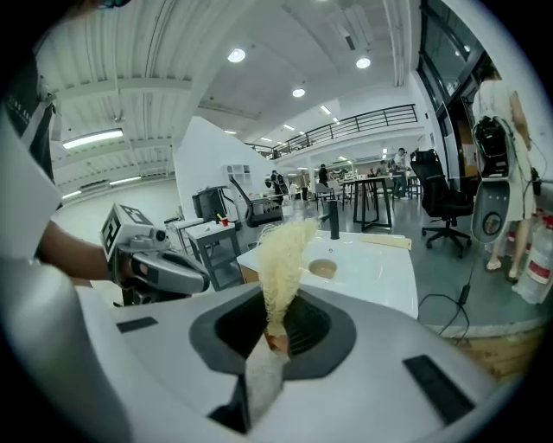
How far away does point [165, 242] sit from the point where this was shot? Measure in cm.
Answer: 18.2
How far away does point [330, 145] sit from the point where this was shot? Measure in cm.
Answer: 549.5
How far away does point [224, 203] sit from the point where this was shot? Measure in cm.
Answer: 272.8
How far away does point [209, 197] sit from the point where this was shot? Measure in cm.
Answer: 249.5
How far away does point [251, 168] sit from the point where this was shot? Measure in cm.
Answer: 477.6
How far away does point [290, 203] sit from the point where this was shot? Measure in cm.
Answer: 70.7
